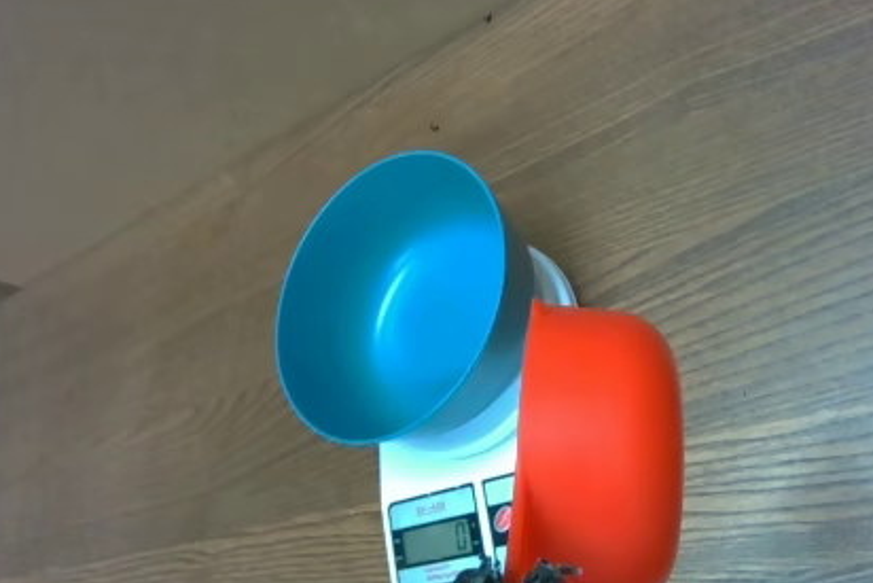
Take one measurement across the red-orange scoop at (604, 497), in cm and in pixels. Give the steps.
True size ≈ 2.7 cm
Edge pixels: (516, 489), (680, 504)
Apparent size = sqrt((680 - 516)^2 + (504 - 489)^2) = 165 px
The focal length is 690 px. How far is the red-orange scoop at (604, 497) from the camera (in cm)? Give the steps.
Distance from the camera = focal length * true size / apparent size = 690 * 2.7 / 165 = 11.3 cm
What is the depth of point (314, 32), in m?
0.56
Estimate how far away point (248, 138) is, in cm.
66.6
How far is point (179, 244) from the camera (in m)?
0.71
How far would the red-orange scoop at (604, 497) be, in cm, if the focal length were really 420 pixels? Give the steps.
Distance from the camera = focal length * true size / apparent size = 420 * 2.7 / 165 = 6.9 cm
